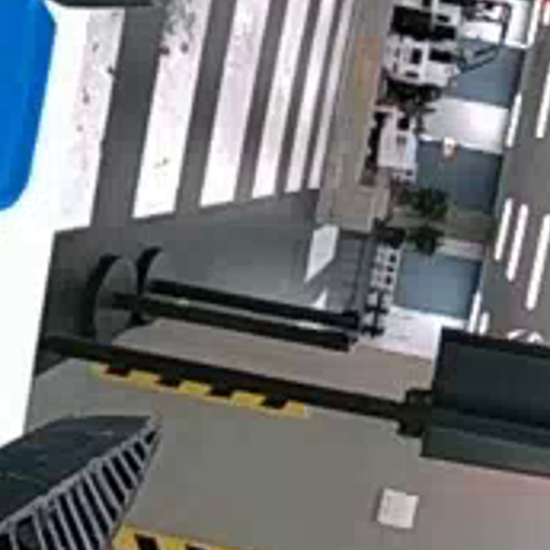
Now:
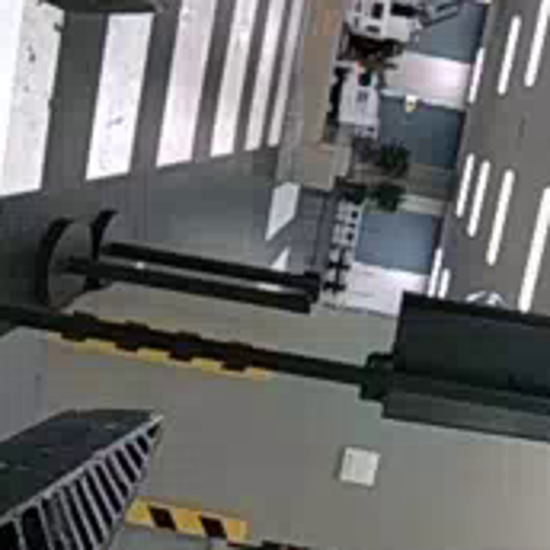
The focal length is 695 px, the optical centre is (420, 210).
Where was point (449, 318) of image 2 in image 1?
[489, 354]
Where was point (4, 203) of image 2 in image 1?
[58, 237]
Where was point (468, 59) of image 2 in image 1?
[506, 103]
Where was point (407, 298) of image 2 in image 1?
[446, 334]
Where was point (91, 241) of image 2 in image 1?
[136, 278]
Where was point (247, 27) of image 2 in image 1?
[289, 74]
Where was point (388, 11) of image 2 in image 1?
[426, 56]
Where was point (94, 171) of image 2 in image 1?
[140, 209]
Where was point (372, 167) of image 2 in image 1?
[410, 210]
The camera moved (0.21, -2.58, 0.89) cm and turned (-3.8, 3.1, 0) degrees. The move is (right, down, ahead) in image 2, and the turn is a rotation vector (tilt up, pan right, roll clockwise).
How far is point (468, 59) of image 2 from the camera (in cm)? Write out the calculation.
In image 1: (506, 103)
Lens distortion: small
Corrected for the turn = (506, 103) rotated by (3.8, -3.1, 0) degrees = (469, 56)
Parallax in y = 56 - 59 = -3 px, too small to triangulate
Estimated depth ≈ 1024.2 cm
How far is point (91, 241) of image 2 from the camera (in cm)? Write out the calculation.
In image 1: (136, 278)
Lens distortion: small
Corrected for the turn = (136, 278) rotated by (3.8, -3.1, 0) degrees = (92, 233)
Parallax in y = 233 - 241 = -8 px, too small to triangulate
Estimated depth ≈ 248.1 cm
